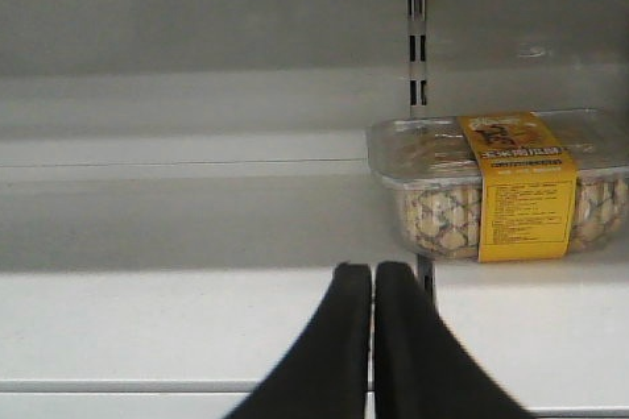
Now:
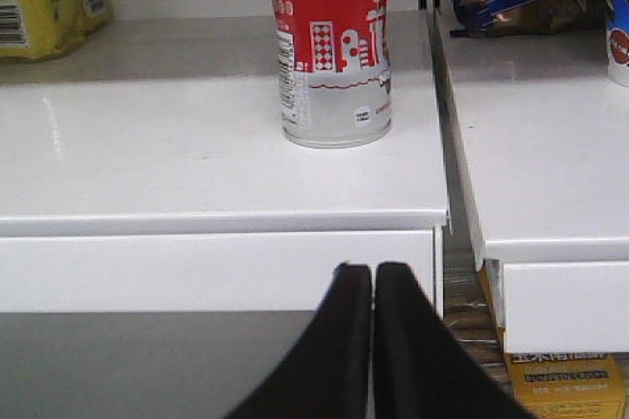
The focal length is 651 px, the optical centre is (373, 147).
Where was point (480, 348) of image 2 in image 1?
[456, 155]
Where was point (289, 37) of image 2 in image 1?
out of view
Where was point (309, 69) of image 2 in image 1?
out of view
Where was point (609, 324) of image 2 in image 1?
out of view
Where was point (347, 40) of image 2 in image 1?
out of view
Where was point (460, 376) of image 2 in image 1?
on the gripper
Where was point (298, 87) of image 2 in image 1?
out of view
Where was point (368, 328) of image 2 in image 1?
on the gripper
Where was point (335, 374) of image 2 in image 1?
on the gripper
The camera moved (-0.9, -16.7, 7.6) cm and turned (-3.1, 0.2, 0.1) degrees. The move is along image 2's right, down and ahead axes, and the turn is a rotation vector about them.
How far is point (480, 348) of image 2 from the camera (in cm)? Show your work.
Match in image 1: (456, 155)
Lens distortion: small
With the camera's turn undone = (456, 155) rotated by (3.1, -0.2, -0.1) degrees = (454, 120)
Parallax in y = 120 - 348 = -228 px
Pixels from centre = 120 - 147 = -27 px
Depth = (focal length * move down - pixels from centre * move ahead) / parallax = (651 * (-16.7) - (-27) * 7.6) / (-228) = (-10871.7 - (-205.2)) / (-228) = -10666.5 / (-228) = 46.8 cm
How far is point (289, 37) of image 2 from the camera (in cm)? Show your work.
Match in image 1: out of view, so can't triangulate
Estimated depth ≈ 28.2 cm
